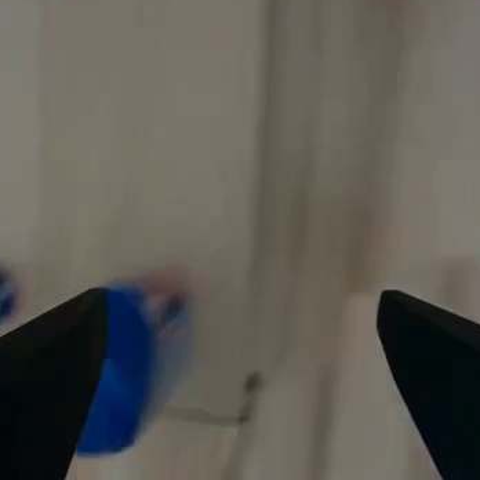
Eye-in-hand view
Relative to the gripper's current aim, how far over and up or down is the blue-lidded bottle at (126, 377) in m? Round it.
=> left: 0.04, down: 0.05
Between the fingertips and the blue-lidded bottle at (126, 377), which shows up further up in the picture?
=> the fingertips
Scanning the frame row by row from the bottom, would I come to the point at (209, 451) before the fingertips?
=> yes
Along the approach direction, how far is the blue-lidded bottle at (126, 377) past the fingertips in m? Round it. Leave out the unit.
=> 0.03
